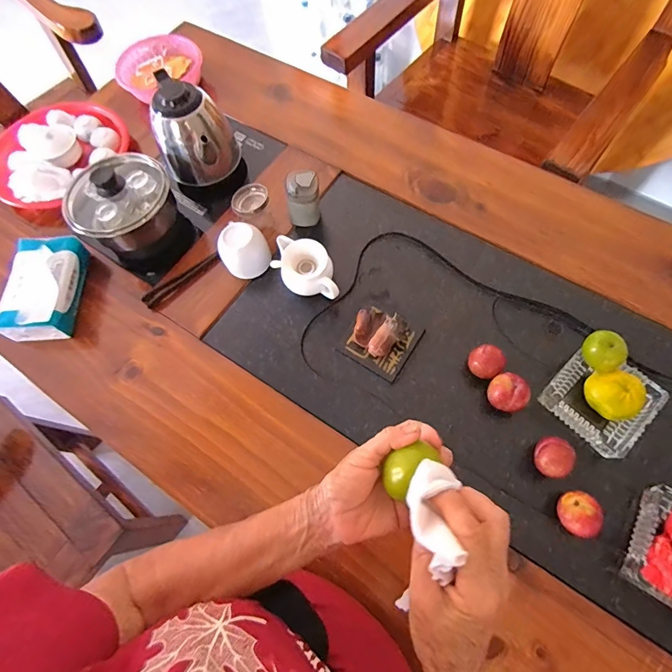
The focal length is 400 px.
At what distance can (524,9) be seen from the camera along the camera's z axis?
107.0 centimetres

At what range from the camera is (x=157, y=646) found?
283mm

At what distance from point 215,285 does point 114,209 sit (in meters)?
0.18

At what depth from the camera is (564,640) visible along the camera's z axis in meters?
0.45

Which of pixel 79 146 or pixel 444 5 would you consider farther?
pixel 444 5

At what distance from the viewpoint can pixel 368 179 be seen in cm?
73.0

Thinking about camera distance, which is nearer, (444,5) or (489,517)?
(489,517)

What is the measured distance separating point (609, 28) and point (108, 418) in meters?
1.64

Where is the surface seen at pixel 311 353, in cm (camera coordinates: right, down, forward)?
(-3.7, 2.7, 62.1)

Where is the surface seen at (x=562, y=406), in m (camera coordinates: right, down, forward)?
(0.316, 0.098, 0.546)

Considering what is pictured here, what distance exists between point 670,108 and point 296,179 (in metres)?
1.29

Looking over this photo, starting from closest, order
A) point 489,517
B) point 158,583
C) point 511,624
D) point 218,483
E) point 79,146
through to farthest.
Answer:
1. point 489,517
2. point 158,583
3. point 511,624
4. point 218,483
5. point 79,146

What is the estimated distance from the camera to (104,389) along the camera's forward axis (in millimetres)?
610

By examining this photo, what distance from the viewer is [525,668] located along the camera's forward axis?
0.44 meters

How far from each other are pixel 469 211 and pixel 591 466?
0.44m

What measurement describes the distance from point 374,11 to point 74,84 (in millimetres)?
1115

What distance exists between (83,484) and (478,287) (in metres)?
1.15

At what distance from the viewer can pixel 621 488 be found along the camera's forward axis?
1.676 ft

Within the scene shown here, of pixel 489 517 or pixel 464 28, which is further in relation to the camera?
pixel 464 28

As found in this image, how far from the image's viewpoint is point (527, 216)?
670 mm

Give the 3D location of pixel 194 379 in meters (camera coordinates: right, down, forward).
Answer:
(-0.211, 0.064, 0.613)

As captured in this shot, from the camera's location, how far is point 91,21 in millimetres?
1099

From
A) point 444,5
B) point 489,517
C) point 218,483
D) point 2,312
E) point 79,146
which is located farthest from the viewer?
point 444,5
